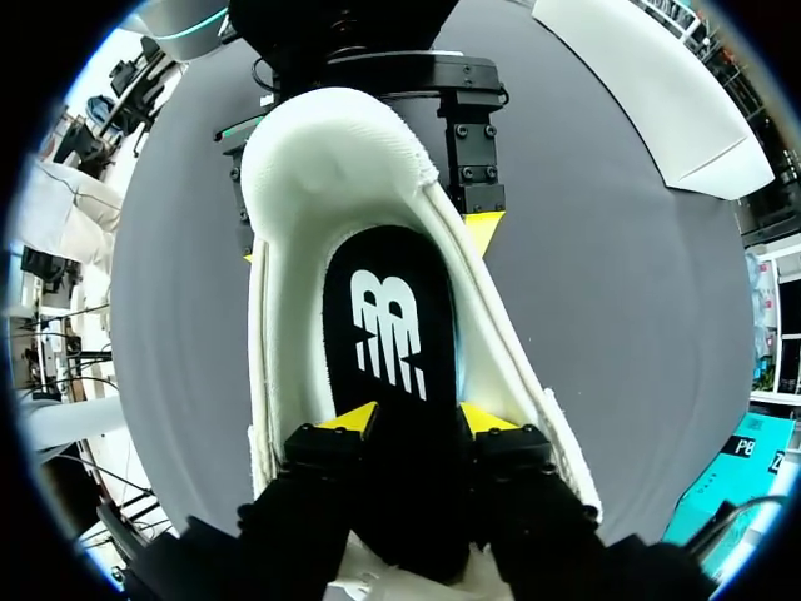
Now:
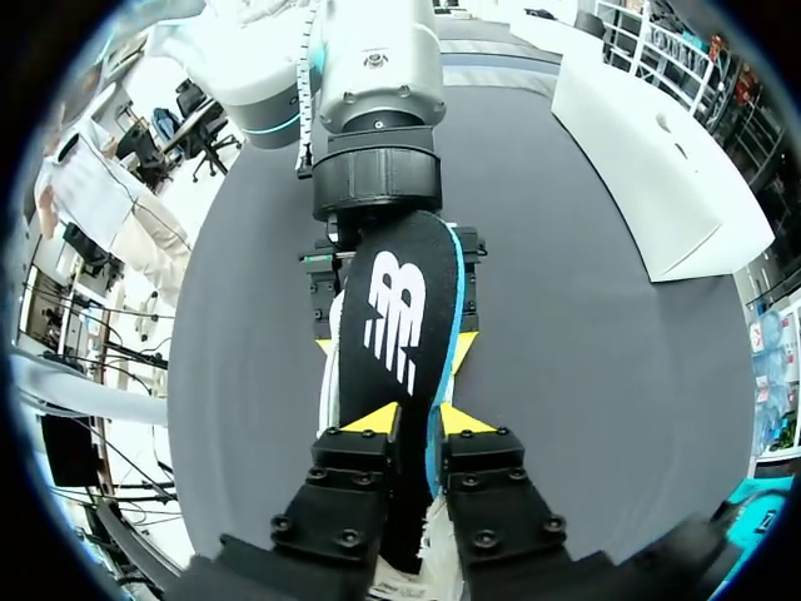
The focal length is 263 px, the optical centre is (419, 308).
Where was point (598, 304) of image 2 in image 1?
[621, 202]
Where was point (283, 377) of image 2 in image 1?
[222, 331]
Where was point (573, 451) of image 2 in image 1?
[615, 381]
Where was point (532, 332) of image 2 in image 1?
[556, 227]
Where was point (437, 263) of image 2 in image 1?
moved
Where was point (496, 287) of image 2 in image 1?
[502, 170]
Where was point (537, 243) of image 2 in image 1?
[543, 126]
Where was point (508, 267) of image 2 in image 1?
[513, 148]
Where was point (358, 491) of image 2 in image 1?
on the gripper
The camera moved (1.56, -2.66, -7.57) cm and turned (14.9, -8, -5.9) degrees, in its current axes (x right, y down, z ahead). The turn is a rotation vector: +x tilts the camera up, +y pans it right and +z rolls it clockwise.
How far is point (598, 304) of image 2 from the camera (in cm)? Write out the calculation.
In image 1: (621, 202)
Lens distortion: too large to triangulate
Depth by eye ~ 22.7 cm
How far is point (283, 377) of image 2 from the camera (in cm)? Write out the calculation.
In image 1: (222, 331)
Lens distortion: too large to triangulate
Depth by eye ~ 23.6 cm
